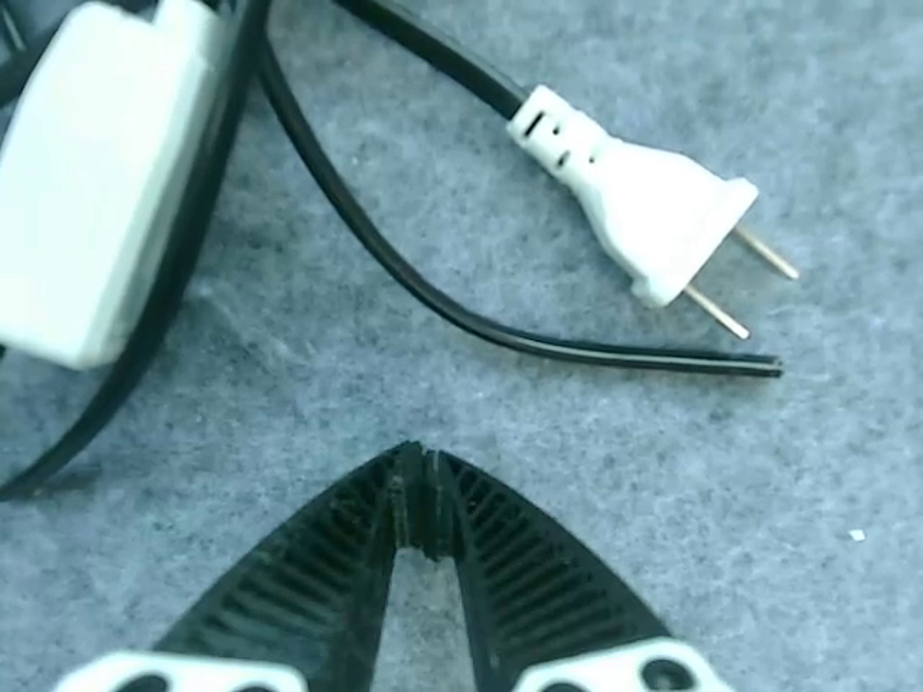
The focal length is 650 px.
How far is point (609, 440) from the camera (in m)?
0.129
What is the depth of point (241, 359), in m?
0.131
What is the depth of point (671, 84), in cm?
12.5
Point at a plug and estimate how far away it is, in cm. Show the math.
Location: (661, 212)
Opposite edges: (621, 267), (674, 154)
Size in the image = sqrt((674 - 621)**2 + (267 - 154)**2) = 125 px
Real size ~ 2.2 cm
Distance = focal length * real size / size in the image = 650 * 2.2 / 125 = 11.4 cm
